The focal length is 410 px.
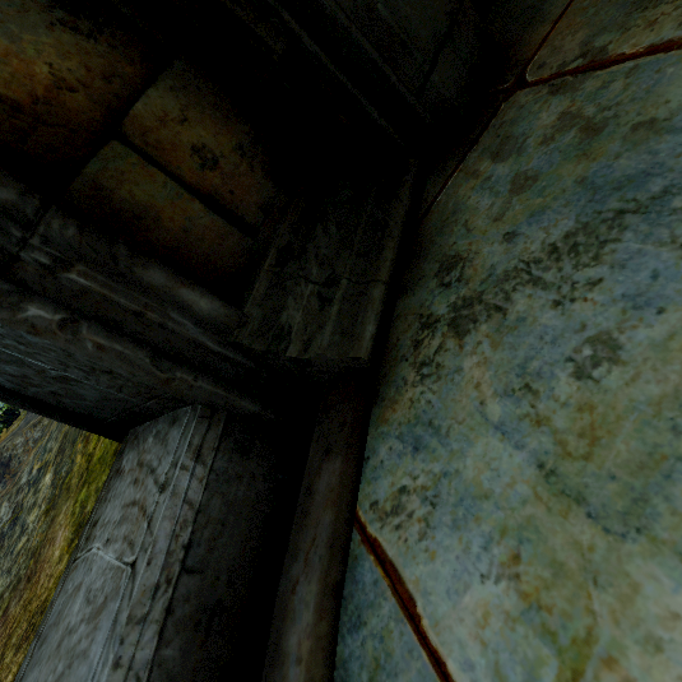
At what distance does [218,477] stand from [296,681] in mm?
396

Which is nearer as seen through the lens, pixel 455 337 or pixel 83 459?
pixel 455 337

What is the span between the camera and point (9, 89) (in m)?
0.83

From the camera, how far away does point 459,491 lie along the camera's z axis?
0.67 metres

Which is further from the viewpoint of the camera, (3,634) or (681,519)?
(3,634)

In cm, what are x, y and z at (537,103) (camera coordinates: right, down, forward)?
(51, -61, 101)

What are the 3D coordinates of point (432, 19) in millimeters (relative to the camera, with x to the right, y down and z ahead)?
(255, -884, 1088)

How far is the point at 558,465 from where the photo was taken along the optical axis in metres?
0.56

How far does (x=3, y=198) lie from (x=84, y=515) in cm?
278

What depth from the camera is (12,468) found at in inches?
242

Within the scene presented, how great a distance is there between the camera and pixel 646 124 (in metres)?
0.72

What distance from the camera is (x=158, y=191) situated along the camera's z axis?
3.22 ft

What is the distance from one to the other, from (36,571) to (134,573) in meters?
3.19

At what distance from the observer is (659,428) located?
49 cm

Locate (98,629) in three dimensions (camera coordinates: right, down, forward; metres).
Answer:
(-0.46, 0.56, 0.83)

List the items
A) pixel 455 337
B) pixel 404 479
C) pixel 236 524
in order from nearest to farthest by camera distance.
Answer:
1. pixel 404 479
2. pixel 455 337
3. pixel 236 524

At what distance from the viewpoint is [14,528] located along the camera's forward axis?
14.3 ft

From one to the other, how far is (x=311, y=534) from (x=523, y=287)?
0.65 m

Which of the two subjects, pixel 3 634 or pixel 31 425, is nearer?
pixel 3 634

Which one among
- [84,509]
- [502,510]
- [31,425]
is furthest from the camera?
[31,425]

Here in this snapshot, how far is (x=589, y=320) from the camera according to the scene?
63cm

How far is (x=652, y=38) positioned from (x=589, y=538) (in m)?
1.00

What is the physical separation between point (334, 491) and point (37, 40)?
1134 mm
